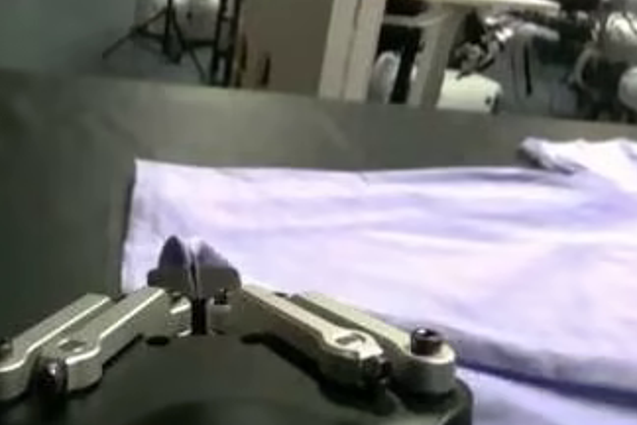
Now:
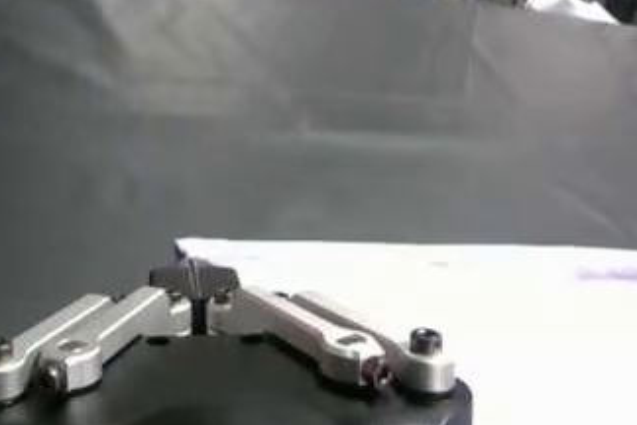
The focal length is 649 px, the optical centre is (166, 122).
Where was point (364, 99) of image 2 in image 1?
[221, 157]
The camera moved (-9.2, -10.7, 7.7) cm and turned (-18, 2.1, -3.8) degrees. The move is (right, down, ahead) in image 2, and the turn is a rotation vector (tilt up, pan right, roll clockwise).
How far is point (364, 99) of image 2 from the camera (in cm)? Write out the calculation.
Same point in image 1: (221, 157)
Lens distortion: small
With the camera's turn undone = (221, 157) rotated by (18, -2.1, 3.8) degrees = (203, -48)
Parallax in x = 203 - 364 = -161 px
Pixels from centre = 203 - 166 = 37 px
Depth = (focal length × move right - pixels from centre × move ahead) / parallax = (649 × (-9.2) - 37 × 7.7) / (-161) = (-5970.8 - 284.9) / (-161) = -6255.7 / (-161) = 38.9 cm
